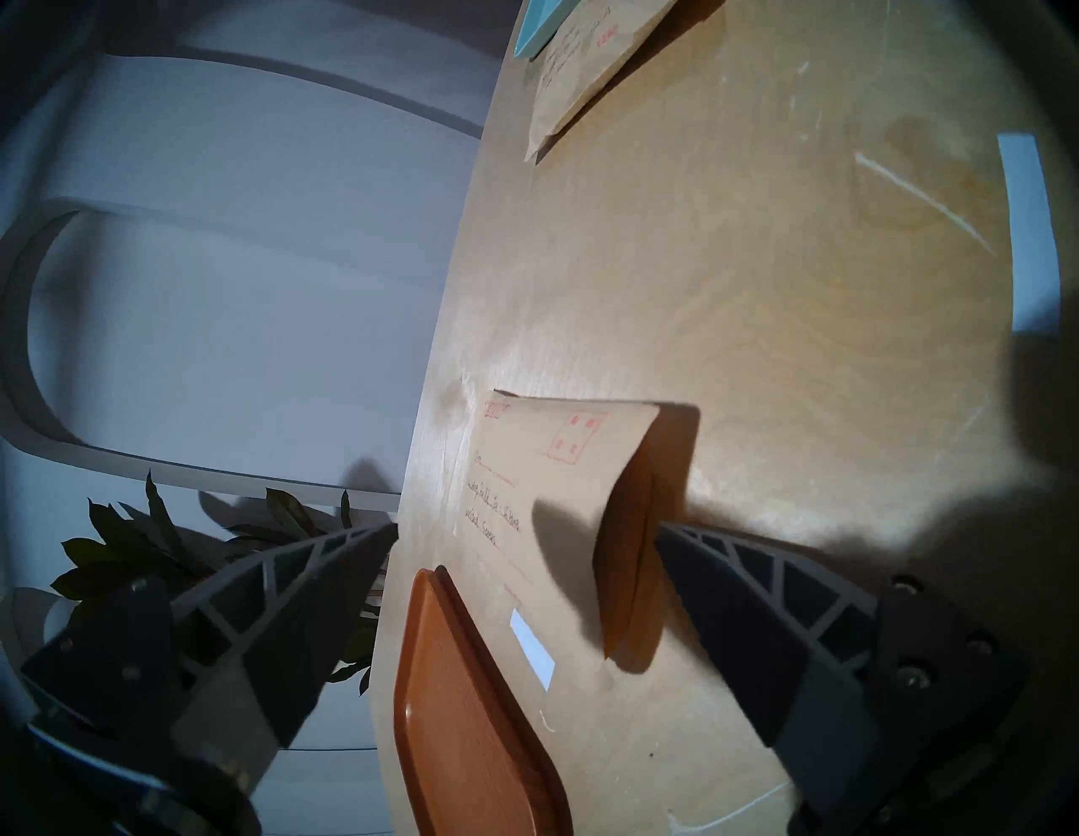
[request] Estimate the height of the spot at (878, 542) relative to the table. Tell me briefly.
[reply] Its height is 0.0in.
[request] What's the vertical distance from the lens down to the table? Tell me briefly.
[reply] The camera is at 3.8in.
